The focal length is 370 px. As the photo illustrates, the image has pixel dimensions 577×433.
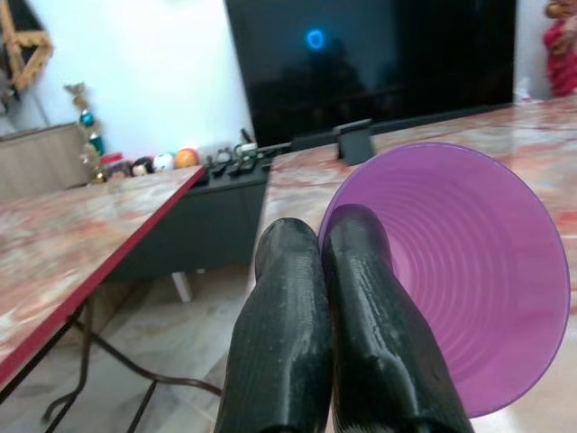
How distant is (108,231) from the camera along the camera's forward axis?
0.666 m

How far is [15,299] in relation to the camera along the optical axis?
47.9 centimetres

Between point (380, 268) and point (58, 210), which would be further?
point (58, 210)

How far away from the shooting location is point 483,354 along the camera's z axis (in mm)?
115

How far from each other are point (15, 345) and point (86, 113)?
1.558 m

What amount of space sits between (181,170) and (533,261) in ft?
3.241

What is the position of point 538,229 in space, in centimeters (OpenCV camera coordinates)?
(7.5, 0.4, 11.1)

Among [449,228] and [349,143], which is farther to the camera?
[349,143]

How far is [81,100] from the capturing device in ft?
5.373

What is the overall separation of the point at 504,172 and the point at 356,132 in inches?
25.44

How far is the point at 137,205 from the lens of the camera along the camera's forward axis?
79.2 centimetres

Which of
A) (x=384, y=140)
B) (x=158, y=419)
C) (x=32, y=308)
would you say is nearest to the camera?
(x=32, y=308)

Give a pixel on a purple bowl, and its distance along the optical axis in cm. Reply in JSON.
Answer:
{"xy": [460, 271], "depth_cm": 13.6}

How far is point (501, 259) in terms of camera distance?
123 millimetres

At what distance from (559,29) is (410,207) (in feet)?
5.345

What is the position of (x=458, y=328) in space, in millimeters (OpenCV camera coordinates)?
(59, 40, 129)

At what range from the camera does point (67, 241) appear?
0.657 meters

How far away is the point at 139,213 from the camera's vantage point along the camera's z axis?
73.9 cm
